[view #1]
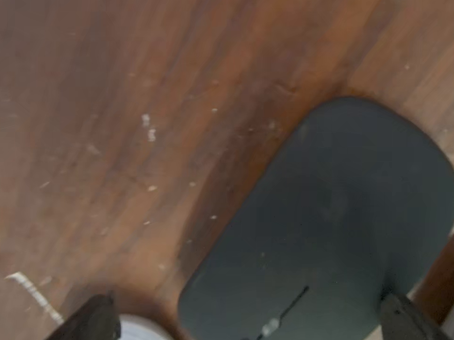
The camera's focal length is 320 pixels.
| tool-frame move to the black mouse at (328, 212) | Right by 3 cm, then up by 2 cm, then forward by 2 cm |
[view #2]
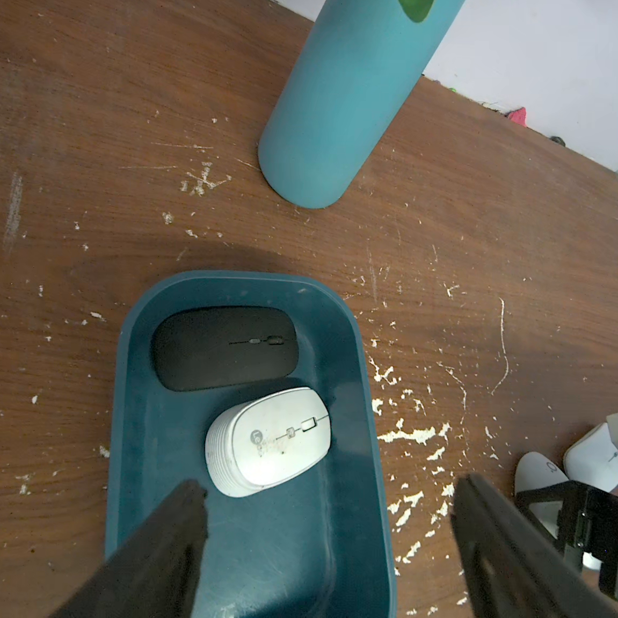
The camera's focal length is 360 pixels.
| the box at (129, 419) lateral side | Left |
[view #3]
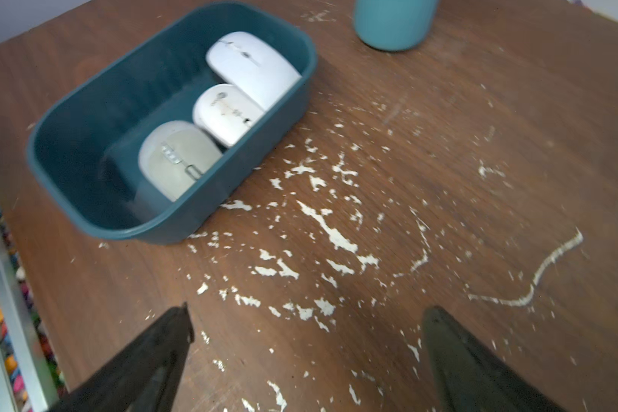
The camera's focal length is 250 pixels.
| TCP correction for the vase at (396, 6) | Right by 10 cm, then up by 12 cm |
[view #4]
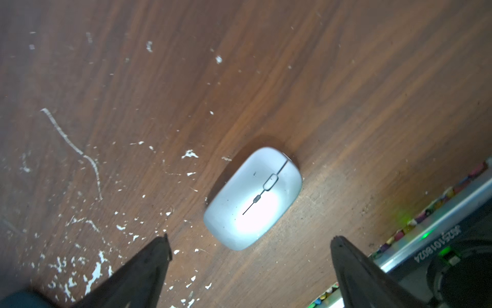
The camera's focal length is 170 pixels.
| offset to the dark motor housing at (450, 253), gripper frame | Right by 16 cm, then down by 4 cm, then forward by 2 cm |
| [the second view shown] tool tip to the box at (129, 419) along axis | 9 cm |
